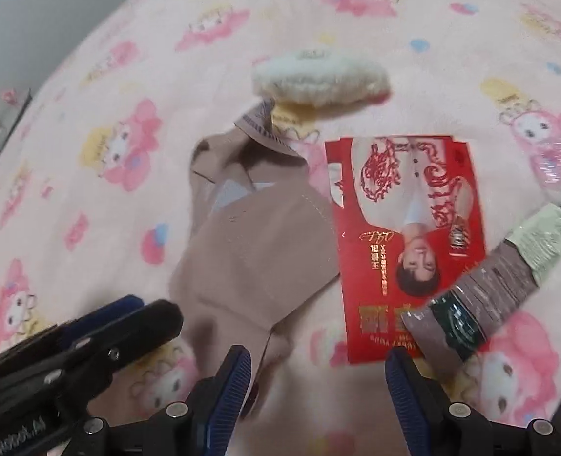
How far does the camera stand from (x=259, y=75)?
21.1cm

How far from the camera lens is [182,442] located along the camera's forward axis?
6.2 centimetres

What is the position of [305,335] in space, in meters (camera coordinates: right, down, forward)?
(0.013, 0.058, 0.156)

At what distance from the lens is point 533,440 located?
41 mm

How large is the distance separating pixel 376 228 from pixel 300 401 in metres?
0.105

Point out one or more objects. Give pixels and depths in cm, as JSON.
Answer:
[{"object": "red printed packet", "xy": [409, 231], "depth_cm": 15.9}]

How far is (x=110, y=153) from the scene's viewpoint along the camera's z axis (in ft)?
0.802

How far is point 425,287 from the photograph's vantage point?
0.147 metres

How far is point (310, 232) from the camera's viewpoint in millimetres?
169

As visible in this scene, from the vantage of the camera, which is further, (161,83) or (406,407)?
(161,83)

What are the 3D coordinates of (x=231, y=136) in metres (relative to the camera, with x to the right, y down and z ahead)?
(-0.031, -0.057, 0.180)

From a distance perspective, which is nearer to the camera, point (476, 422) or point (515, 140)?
point (476, 422)

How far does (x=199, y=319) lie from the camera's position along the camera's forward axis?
0.514ft

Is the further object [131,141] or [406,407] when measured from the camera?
[131,141]

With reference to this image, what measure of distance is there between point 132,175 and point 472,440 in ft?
0.875

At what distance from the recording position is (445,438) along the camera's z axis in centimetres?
5.5

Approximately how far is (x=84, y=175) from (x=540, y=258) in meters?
0.365

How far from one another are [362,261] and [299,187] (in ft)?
0.188
